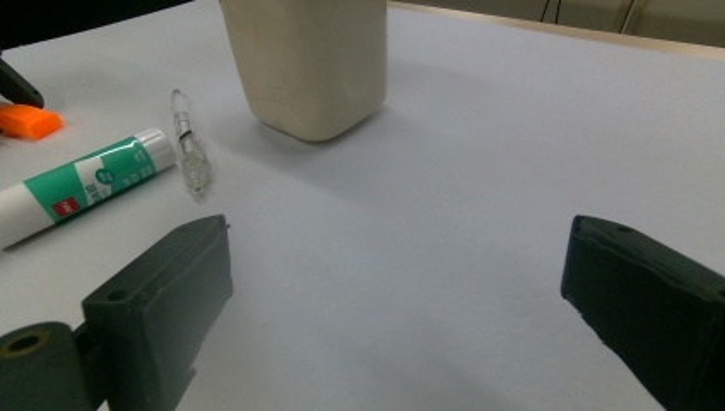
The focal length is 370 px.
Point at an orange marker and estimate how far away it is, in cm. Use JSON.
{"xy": [28, 122], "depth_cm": 26.3}
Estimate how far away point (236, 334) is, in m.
0.15
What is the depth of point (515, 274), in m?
0.16
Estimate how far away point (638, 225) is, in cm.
17.8
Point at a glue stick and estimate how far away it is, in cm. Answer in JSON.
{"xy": [62, 192], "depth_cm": 19.0}
